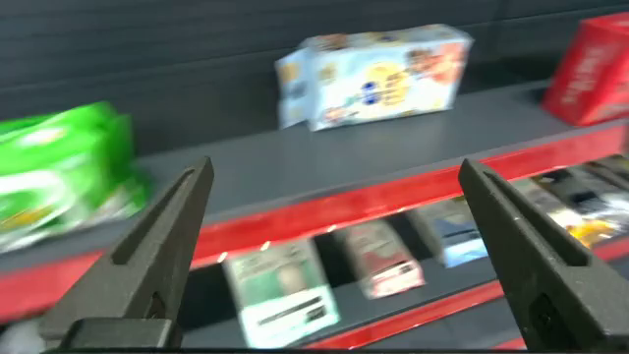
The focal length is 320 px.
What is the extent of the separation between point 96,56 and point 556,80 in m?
0.648

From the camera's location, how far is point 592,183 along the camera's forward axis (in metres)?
0.771

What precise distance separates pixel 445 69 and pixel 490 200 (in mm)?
353

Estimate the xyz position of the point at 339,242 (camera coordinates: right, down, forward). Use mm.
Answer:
(58, 140, 768)

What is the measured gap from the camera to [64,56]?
454mm

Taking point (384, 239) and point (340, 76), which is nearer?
point (340, 76)

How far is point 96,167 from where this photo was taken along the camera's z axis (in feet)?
0.877

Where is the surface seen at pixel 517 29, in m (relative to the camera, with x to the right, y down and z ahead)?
(0.403, -0.305, 0.643)

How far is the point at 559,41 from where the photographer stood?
656mm

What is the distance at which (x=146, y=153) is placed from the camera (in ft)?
1.327

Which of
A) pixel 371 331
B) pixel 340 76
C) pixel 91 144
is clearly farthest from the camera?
pixel 371 331

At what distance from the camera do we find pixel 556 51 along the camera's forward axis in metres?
0.626

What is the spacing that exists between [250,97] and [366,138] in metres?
0.206

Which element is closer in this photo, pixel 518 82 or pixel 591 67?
pixel 591 67

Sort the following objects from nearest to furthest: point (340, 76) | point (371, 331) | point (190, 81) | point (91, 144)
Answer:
point (91, 144) < point (340, 76) < point (190, 81) < point (371, 331)

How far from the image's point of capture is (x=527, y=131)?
419mm

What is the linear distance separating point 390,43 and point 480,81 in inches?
9.46

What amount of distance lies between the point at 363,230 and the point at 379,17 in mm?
438

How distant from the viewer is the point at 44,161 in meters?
0.254

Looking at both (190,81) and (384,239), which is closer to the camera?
(190,81)

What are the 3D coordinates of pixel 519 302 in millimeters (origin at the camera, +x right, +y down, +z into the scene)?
(62, 36, 99)

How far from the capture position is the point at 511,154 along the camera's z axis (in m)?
0.390

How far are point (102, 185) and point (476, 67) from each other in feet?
1.952
